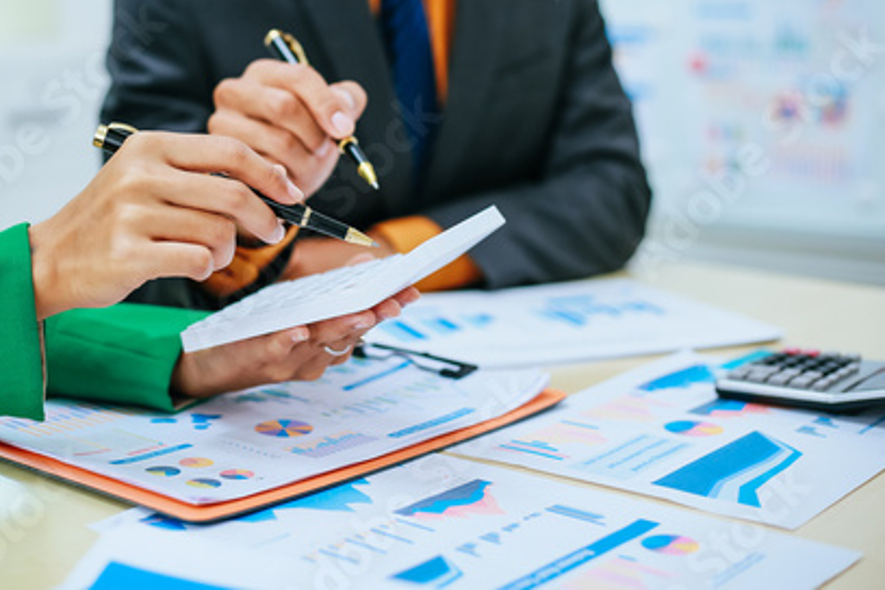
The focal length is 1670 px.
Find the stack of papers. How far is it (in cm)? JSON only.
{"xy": [565, 326], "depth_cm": 106.5}
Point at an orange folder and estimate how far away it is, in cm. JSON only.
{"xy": [224, 506], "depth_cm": 76.0}
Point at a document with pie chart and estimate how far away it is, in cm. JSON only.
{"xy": [265, 428], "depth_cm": 86.7}
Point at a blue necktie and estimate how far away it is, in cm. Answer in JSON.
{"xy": [408, 35], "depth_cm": 134.4}
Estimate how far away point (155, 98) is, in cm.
128.8
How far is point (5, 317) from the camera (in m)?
0.816
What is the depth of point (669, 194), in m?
1.834
